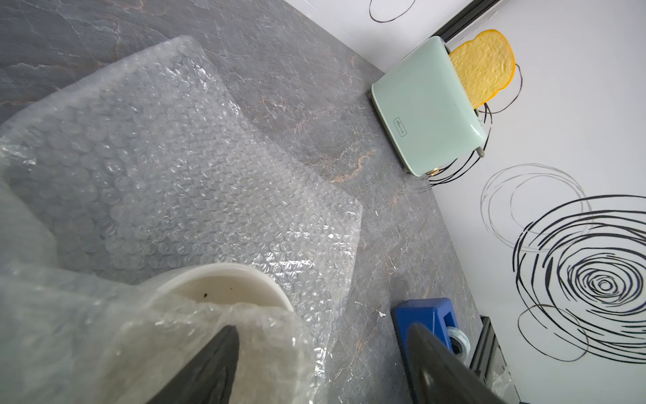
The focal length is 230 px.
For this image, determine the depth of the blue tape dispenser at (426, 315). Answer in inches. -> 12.2 in or so.
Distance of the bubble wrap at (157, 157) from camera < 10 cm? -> no
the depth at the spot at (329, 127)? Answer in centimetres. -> 36.8 cm or so.
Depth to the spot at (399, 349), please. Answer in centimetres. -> It's about 32.6 cm away.
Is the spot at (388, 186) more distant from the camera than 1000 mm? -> no
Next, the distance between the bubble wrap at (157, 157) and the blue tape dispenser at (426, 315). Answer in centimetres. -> Estimated: 35.2 cm.
